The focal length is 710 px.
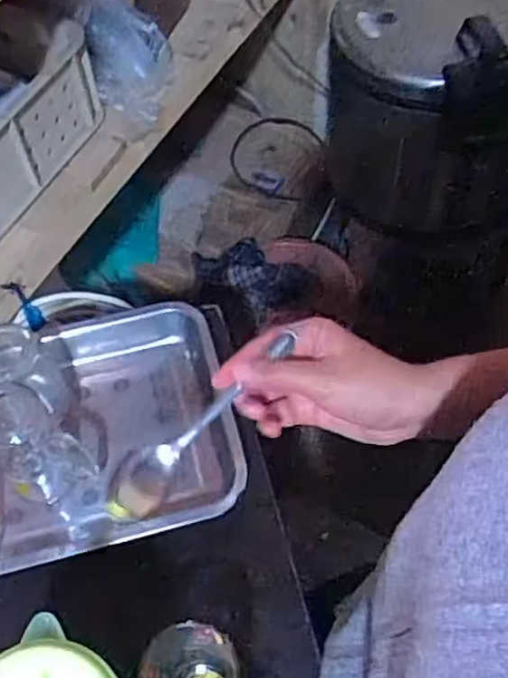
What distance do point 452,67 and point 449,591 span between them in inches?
40.32

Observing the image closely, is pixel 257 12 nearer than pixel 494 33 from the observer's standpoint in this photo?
No

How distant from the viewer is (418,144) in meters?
1.246

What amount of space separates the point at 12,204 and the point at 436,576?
845 mm

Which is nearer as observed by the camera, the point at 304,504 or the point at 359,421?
the point at 359,421

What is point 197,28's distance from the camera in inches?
47.91

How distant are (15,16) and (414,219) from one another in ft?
2.531

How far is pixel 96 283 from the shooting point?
4.935 feet

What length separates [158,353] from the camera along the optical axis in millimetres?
805

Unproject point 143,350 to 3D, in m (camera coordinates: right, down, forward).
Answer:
(-0.127, 0.013, 0.806)

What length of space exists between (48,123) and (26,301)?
25.0 centimetres

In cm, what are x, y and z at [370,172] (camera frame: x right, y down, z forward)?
(21.0, -29.9, 131.4)

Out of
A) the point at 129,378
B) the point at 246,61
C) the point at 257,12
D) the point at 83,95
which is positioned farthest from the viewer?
the point at 246,61

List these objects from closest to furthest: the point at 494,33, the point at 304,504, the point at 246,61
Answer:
1. the point at 304,504
2. the point at 494,33
3. the point at 246,61

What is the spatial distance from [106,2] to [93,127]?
21.6 centimetres

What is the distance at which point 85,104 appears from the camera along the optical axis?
1.030m

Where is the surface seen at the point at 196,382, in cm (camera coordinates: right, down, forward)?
(-6.6, 4.9, 79.7)

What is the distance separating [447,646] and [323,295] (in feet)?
3.769

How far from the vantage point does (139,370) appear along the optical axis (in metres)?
0.794

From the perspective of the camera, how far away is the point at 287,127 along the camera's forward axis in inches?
73.27

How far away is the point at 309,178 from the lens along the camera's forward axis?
1717 mm

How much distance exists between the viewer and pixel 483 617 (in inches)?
10.89

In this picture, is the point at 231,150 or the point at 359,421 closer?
the point at 359,421
